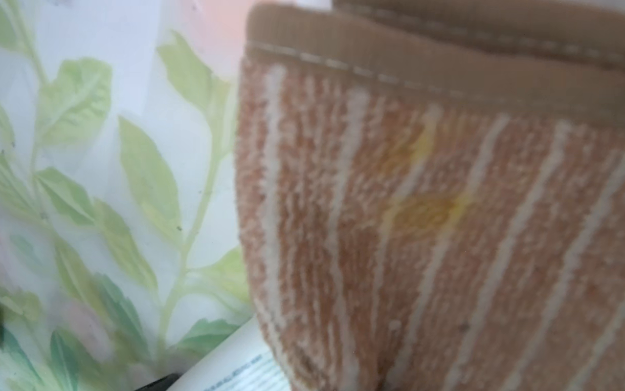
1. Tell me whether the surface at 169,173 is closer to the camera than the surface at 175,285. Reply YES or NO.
YES
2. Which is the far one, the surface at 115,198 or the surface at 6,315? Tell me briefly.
Looks like the surface at 6,315.
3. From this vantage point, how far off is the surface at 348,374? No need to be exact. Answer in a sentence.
The camera is 7 cm from the surface at 348,374.
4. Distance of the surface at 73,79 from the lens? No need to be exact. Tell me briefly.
Close to 15 cm.
